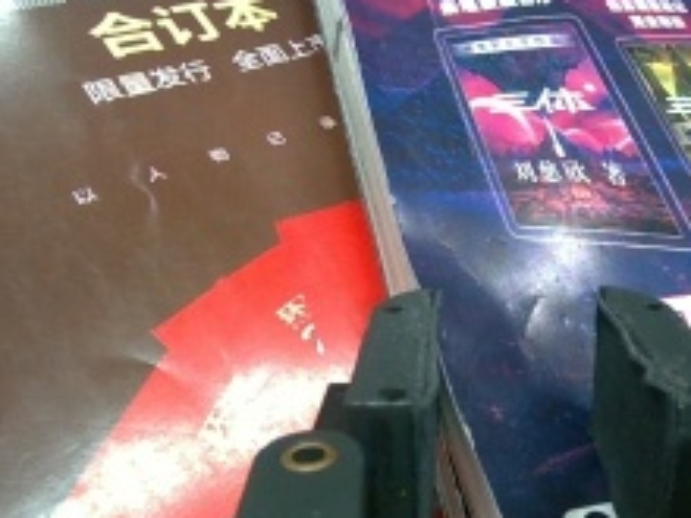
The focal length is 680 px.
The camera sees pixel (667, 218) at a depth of 0.131 metres.
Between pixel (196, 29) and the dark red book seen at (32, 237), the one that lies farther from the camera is pixel (196, 29).
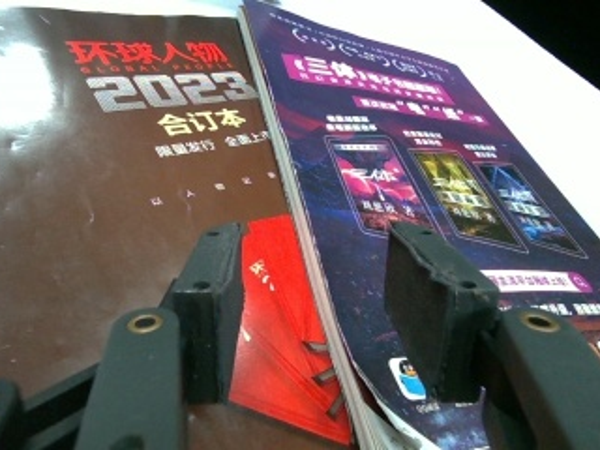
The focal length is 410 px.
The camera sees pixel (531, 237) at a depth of 0.197 metres.
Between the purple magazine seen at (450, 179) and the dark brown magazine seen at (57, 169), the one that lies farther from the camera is the purple magazine.
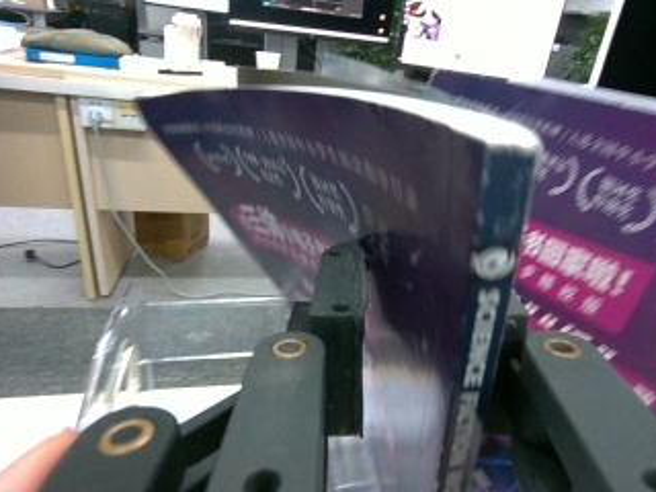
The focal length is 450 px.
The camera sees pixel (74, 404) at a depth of 0.339 metres.
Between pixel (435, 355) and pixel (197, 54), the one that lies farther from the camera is pixel (197, 54).
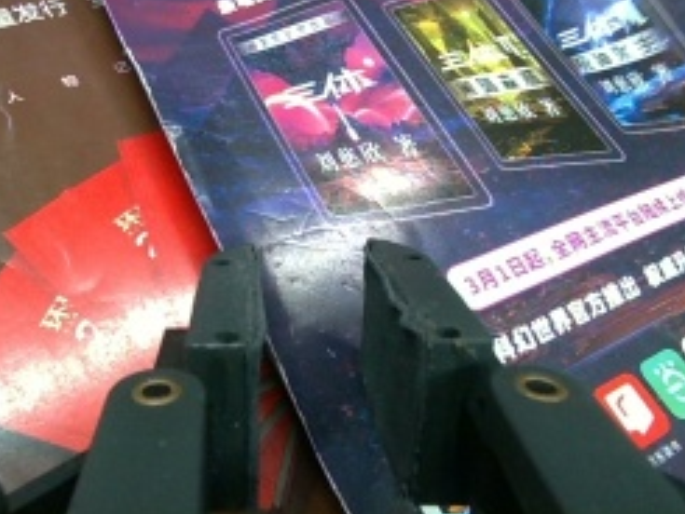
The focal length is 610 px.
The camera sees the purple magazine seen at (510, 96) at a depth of 0.153 metres.
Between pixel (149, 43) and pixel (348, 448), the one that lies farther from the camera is pixel (149, 43).
